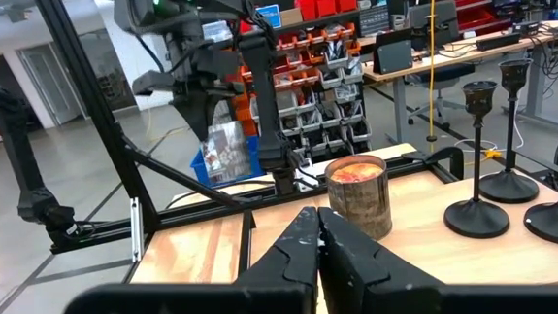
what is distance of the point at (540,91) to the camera around 2.63m
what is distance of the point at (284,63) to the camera around 2.39m
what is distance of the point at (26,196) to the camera around 0.76m
